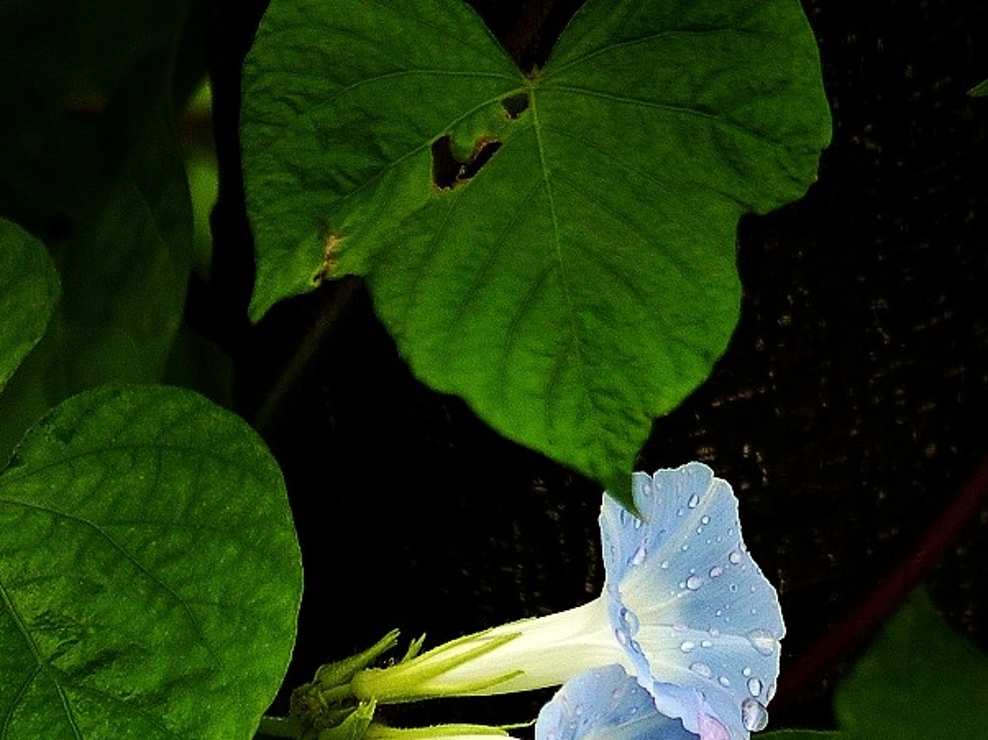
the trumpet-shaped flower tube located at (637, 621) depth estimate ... 9.7 in.
